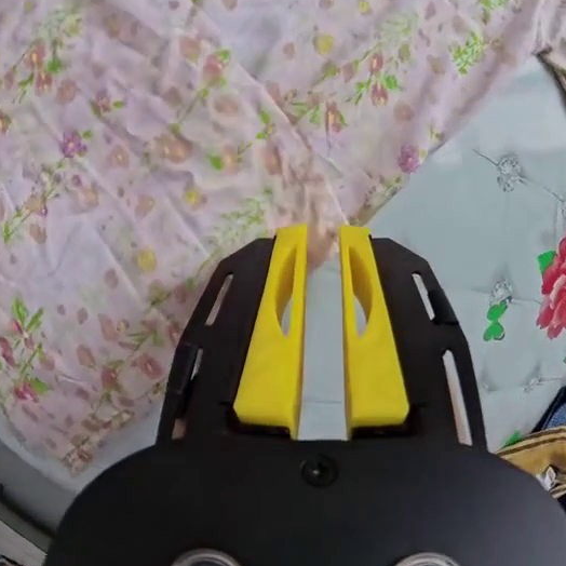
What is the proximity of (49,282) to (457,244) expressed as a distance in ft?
0.99

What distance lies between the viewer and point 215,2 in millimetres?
127

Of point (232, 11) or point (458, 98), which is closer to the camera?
point (232, 11)

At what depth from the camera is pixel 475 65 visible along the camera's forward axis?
161 mm

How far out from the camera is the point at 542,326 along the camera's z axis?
0.28 m

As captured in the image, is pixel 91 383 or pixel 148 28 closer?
pixel 148 28

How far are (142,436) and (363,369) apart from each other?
0.23 meters

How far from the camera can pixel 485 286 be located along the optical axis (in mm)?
237

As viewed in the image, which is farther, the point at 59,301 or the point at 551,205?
the point at 551,205

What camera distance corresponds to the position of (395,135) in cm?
17.2

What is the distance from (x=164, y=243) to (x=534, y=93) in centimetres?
33.0

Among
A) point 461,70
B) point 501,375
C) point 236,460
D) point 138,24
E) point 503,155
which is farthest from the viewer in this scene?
point 501,375

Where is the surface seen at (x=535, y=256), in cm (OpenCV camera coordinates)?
(25.5, -1.8, 24.0)

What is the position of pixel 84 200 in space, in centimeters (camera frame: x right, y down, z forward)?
(-12.2, -4.6, 15.8)

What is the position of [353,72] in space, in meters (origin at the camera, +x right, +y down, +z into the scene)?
(0.043, -0.130, 0.155)

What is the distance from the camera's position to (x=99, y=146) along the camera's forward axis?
5.83 inches

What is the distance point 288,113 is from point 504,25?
21.8 centimetres

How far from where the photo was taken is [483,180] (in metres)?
0.20

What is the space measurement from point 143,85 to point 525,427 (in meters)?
0.58

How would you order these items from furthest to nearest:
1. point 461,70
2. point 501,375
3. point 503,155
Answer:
point 501,375 → point 503,155 → point 461,70

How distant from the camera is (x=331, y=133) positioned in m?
0.17

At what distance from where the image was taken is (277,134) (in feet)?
0.54

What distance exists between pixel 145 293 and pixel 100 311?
1.43 inches
